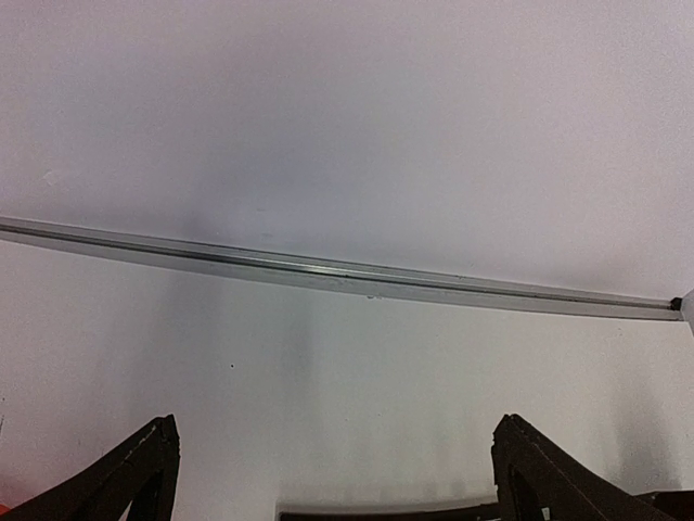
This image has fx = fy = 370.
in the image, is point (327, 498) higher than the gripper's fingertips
No.
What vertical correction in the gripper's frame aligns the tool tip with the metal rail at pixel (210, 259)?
70 mm down.
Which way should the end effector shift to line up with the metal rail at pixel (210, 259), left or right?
Left.
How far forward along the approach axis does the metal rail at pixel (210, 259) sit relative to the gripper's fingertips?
260 mm.
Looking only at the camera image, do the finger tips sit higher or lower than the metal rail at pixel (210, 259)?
Lower.
